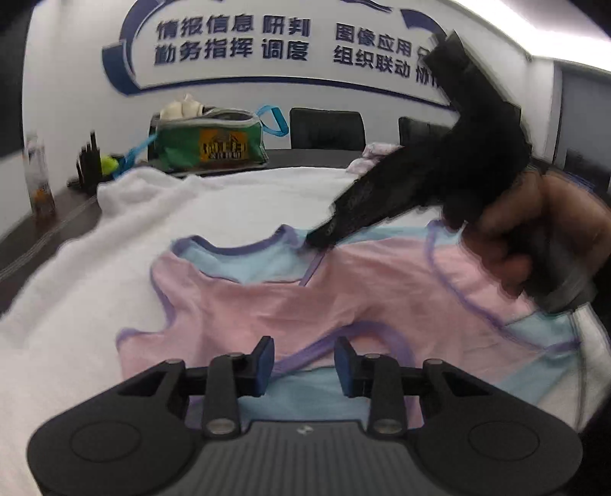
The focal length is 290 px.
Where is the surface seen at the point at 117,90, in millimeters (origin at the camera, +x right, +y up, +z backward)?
(-1676, 1660, -1703)

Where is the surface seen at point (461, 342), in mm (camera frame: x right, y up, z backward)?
(129, -55, -207)

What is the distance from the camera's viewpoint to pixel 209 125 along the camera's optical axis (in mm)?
597

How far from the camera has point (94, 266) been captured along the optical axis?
0.876ft

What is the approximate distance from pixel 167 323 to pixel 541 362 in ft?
1.074

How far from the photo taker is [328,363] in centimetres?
18.4

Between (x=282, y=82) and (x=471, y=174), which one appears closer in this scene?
(x=471, y=174)

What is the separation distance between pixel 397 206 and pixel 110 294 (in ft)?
0.872

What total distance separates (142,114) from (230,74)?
862 millimetres

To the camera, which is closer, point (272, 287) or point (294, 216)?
point (272, 287)

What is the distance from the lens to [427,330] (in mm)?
218

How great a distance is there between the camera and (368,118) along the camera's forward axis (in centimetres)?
252.4

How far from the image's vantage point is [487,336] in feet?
0.699

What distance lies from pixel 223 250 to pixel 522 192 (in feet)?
0.917

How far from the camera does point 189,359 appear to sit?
0.501 feet

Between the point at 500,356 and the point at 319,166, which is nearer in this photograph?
the point at 500,356

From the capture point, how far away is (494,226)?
13.9 centimetres

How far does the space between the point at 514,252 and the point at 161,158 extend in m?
0.785

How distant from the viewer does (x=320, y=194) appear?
1.674 feet

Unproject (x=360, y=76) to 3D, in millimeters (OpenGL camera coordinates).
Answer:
(537, 1967, -2260)

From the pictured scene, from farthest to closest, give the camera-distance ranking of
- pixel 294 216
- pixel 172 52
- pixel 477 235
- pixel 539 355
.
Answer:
pixel 172 52
pixel 294 216
pixel 539 355
pixel 477 235

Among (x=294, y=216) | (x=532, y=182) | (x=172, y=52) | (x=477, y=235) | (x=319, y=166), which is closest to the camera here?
(x=532, y=182)

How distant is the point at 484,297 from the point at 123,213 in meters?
0.498
